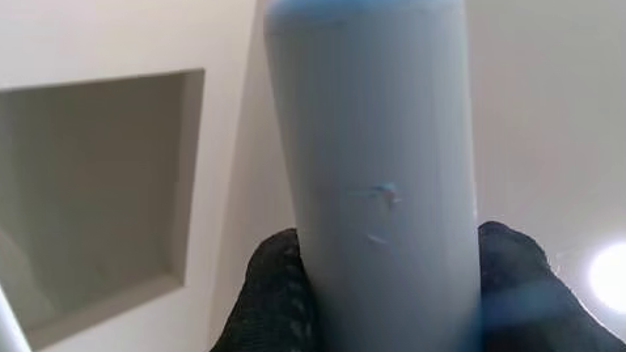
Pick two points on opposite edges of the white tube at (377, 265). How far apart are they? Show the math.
Actual span: about 2.4 cm
Edges: (308, 269), (476, 260)
Span in pixels = sqrt((476 - 308)^2 + (269 - 260)^2) = 168 px
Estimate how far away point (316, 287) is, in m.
0.076
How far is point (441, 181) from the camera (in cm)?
6.8
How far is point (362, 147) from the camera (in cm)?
6.5
